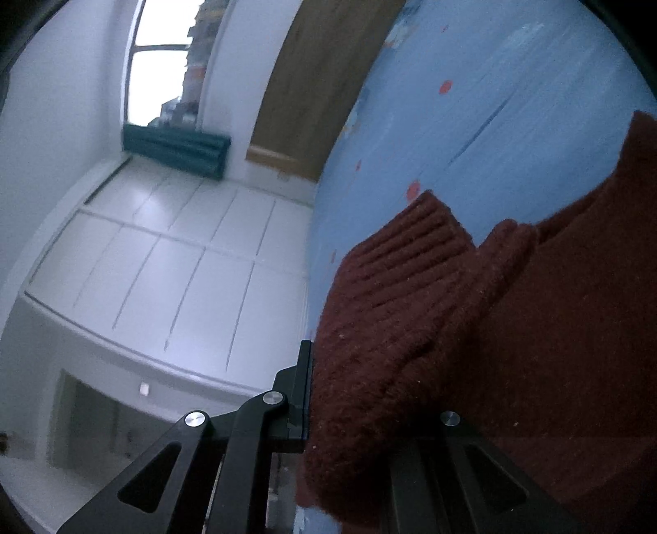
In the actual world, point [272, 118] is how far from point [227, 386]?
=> about 146.2 cm
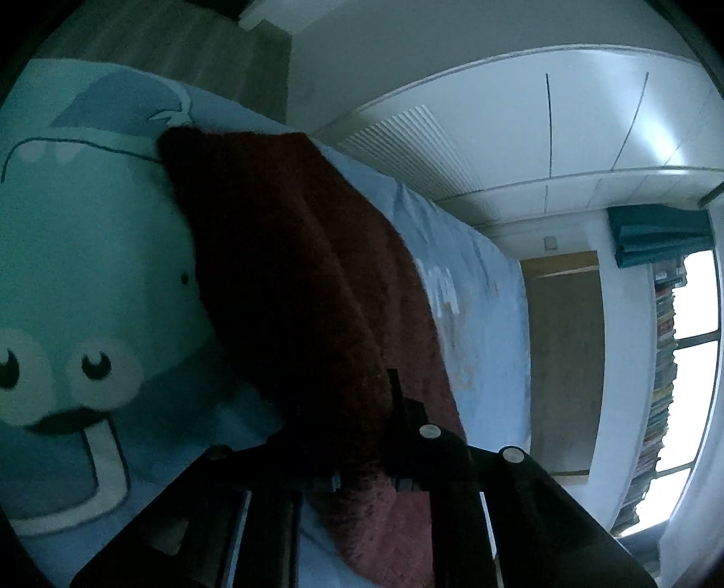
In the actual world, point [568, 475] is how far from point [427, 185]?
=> about 195.0 cm
